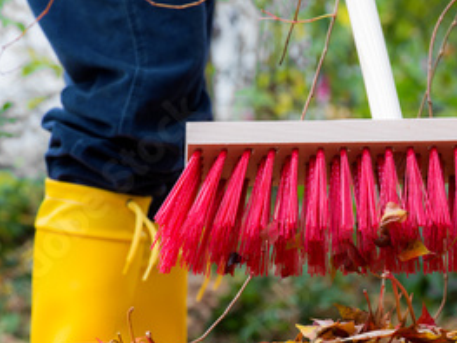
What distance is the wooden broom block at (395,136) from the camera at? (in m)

The wooden broom block at (395,136) sits about 1.350 m away.

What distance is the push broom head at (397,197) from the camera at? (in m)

The push broom head at (397,197) sits about 1.302 m away.

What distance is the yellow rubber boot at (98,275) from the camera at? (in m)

The yellow rubber boot at (98,275) sits about 1.529 m away.

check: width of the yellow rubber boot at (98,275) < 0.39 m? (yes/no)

Yes

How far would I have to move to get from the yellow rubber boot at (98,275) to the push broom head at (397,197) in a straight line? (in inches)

16.2 in

